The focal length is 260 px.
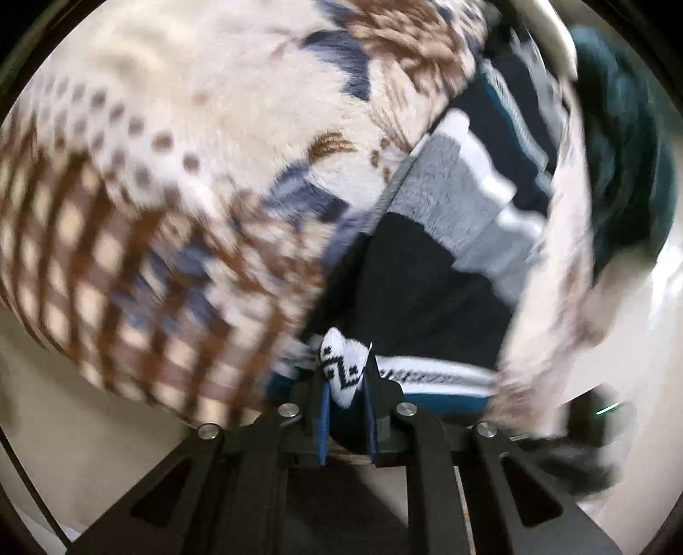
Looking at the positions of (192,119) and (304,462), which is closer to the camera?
(304,462)

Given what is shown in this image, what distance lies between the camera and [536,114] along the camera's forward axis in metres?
0.205

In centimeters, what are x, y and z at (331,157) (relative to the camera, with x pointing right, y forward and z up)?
(-0.8, 14.2, 8.0)

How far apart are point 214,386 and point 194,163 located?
0.429ft

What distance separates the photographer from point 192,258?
120mm

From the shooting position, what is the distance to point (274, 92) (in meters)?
0.114

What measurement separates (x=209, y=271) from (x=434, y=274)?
150mm

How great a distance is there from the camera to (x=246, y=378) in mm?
150

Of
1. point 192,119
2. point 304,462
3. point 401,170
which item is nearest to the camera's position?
point 304,462

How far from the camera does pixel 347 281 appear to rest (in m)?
0.165

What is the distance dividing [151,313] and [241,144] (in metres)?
0.107

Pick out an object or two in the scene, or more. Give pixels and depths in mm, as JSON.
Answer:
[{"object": "patterned blanket", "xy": [179, 179], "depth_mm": 106}]

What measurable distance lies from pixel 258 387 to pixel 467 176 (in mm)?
222

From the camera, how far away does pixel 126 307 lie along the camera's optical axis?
0.360 ft

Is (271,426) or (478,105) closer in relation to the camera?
(271,426)

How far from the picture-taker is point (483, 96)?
17.9cm

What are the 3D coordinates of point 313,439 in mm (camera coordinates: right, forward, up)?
(-10, 71, -46)

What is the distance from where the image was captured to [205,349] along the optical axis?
136 mm
